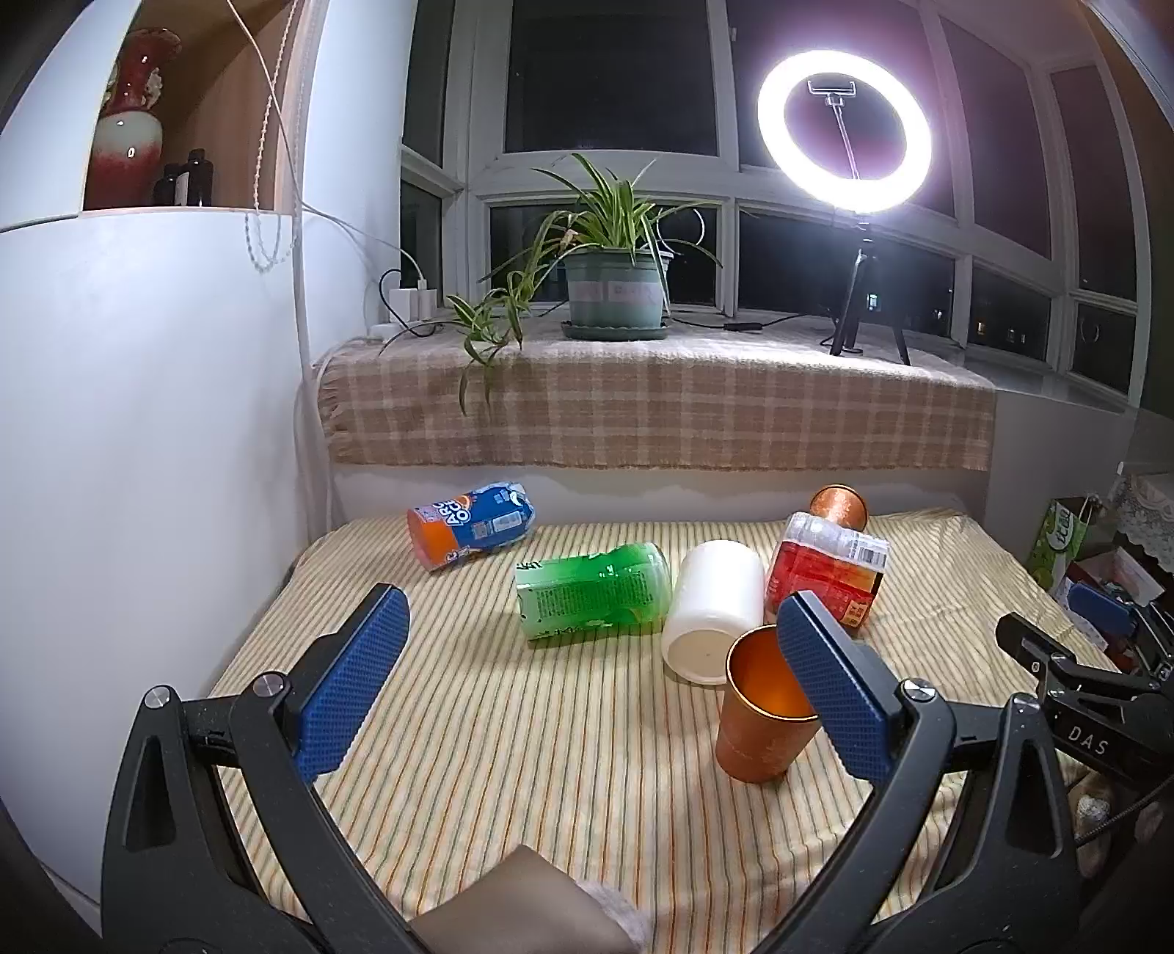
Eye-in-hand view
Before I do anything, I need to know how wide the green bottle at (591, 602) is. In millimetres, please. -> Around 58 mm.
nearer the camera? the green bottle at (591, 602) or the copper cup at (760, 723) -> The copper cup.
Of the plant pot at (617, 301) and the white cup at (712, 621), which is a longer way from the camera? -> The plant pot.
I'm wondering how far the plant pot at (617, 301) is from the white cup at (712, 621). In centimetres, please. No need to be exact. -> Around 40 cm.
